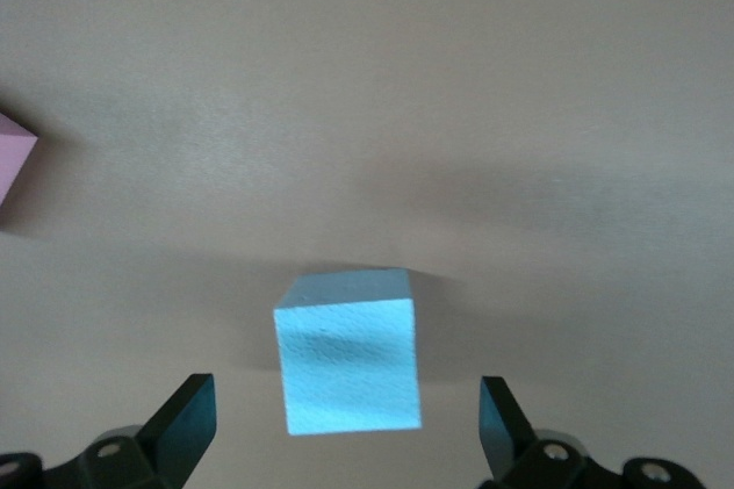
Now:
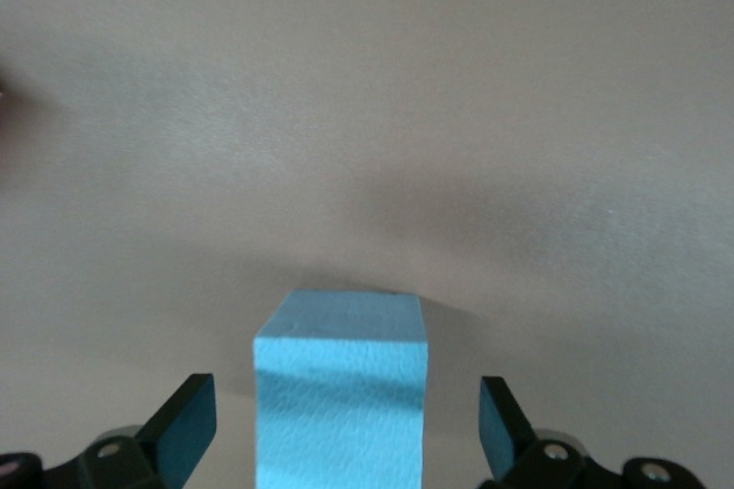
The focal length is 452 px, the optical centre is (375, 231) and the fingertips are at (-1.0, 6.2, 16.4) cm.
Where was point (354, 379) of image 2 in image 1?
[356, 333]
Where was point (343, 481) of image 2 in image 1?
[357, 417]
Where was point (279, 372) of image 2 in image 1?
[296, 334]
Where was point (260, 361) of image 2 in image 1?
[280, 327]
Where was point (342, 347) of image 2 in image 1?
[344, 309]
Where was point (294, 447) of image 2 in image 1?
[315, 394]
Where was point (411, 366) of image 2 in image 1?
[401, 319]
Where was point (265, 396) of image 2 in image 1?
[287, 355]
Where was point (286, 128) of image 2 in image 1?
[279, 140]
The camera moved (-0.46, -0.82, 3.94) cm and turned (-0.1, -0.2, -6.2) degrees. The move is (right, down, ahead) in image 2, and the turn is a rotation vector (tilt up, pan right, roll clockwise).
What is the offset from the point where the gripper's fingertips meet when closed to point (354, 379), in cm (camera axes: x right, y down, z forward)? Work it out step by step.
Same point in image 1: (356, 333)
Lens distortion: small
With the camera's turn undone = (356, 333) rotated by (0.1, 0.2, 6.2) degrees = (347, 330)
Disparity in y = 330 - 379 = -49 px
Pixels from centre = 330 - 231 = 99 px
Depth = (focal length · move down - pixels from centre · move ahead) / disparity = (452 · (-0.82) - 99 · 3.94) / (-49) = (-370.64 - 390.06) / (-49) = -760.7 / (-49) = 15.5 cm
Right of the camera = (x - centre x) · depth / focal length = (354 - 375) · 15.5 / 452 = -0.7 cm
Down from the camera = (y - centre y) · depth / focal length = (379 - 231) · 15.5 / 452 = 5.1 cm
From the fingertips = (right, down, depth) - fingertips = (-0.7, 5.1, 15.5) - (-1.0, 6.2, 16.4) = (0.3, -1.1, -0.9) cm
Between the fingers? maybe
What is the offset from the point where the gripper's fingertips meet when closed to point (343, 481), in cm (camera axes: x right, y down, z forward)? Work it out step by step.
Same point in image 1: (357, 417)
Lens distortion: small
With the camera's turn undone = (357, 417) rotated by (0.1, 0.2, 6.2) degrees = (339, 413)
Disparity in y = 413 - 481 = -68 px
Pixels from centre = 413 - 231 = 182 px
Depth = (focal length · move down - pixels from centre · move ahead) / disparity = (452 · (-0.82) - 182 · 3.94) / (-68) = (-370.64 - 717.08) / (-68) = -1087.72 / (-68) = 16.0 cm
Right of the camera = (x - centre x) · depth / focal length = (343 - 375) · 16.0 / 452 = -1.1 cm
Down from the camera = (y - centre y) · depth / focal length = (481 - 231) · 16.0 / 452 = 8.8 cm
From the fingertips = (right, down, depth) - fingertips = (-1.1, 8.8, 16.0) - (-1.0, 6.2, 16.4) = (-0.1, 2.6, -0.4) cm
Between the fingers? no
